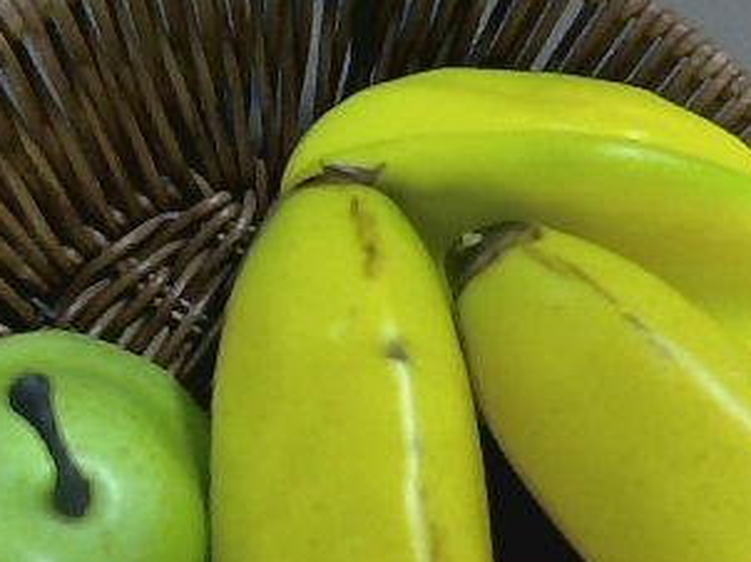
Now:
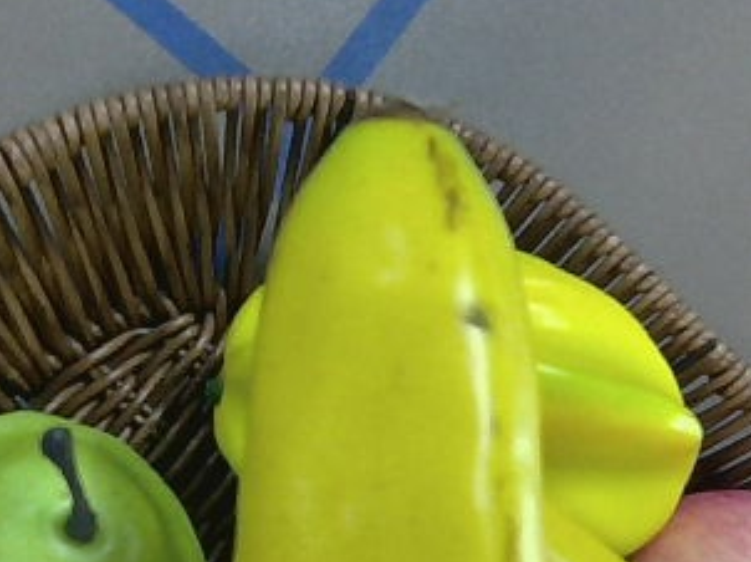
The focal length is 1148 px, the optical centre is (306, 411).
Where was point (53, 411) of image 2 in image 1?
[73, 317]
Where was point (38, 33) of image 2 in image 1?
out of view
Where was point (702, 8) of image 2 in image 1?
out of view
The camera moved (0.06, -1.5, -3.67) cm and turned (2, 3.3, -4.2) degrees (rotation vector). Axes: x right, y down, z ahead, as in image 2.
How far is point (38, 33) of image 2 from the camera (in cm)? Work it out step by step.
Match in image 1: out of view, so can't triangulate
Depth ~ 27.0 cm
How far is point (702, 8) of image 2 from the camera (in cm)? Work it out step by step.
Match in image 1: out of view, so can't triangulate
Depth ~ 32.7 cm
